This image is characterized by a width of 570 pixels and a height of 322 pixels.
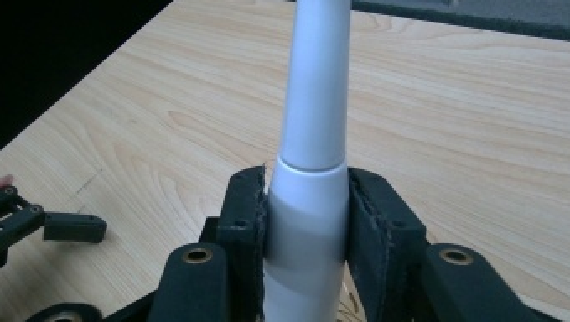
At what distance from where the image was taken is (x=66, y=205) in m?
0.301

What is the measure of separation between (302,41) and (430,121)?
0.208 m

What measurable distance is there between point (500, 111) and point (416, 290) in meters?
0.221

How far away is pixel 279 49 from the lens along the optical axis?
35.3 centimetres

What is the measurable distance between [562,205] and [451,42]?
15.4 cm

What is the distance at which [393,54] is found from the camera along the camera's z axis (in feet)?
1.016

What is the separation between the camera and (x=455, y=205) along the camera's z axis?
0.219 meters

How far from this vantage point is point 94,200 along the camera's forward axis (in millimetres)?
295

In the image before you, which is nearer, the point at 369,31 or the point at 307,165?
the point at 307,165

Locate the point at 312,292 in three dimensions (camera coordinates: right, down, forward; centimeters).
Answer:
(0.7, 3.4, 9.4)

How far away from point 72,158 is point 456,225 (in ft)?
1.072

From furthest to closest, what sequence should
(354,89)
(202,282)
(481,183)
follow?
(354,89)
(481,183)
(202,282)

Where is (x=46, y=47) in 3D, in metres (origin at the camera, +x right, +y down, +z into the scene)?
(-0.744, -0.352, 1.115)

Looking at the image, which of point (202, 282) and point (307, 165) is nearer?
point (202, 282)

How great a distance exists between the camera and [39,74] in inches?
44.00

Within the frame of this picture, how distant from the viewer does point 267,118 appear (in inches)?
11.85

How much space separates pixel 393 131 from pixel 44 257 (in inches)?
11.06

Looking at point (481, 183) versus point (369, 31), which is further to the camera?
point (369, 31)

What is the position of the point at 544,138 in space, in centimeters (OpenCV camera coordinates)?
(16.0, -1.4, 23.1)

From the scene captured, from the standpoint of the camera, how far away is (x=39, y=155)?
0.353m

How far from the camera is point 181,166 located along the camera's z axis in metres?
0.292

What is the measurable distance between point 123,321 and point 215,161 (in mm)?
228

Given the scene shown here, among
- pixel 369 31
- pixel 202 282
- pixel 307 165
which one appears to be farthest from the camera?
pixel 369 31
